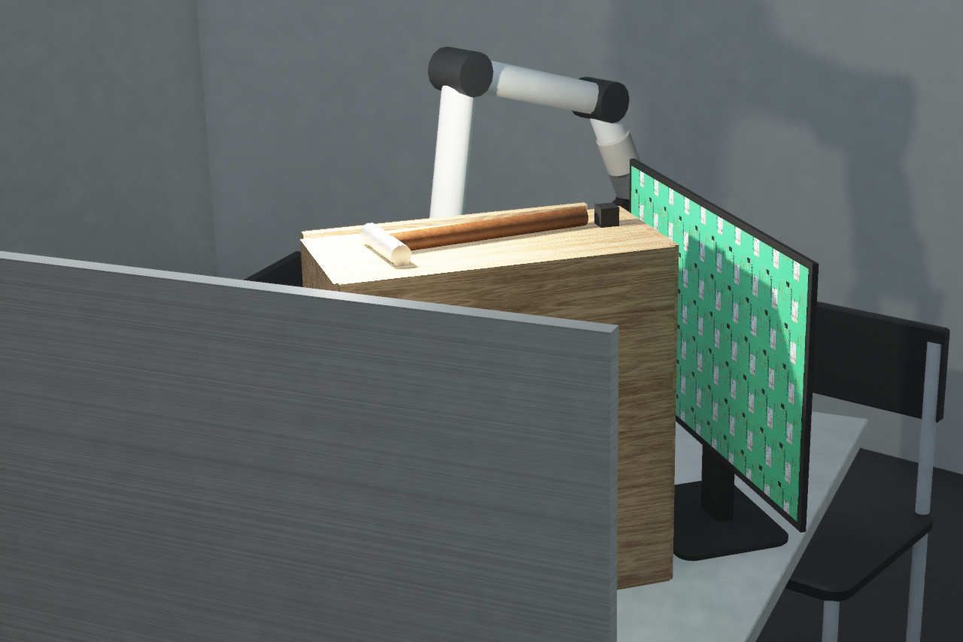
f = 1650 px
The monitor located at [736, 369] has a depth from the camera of 7.2 ft.
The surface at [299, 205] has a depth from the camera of 19.6 ft.
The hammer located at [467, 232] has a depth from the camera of 6.8 ft.
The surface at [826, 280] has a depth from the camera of 15.3 ft.
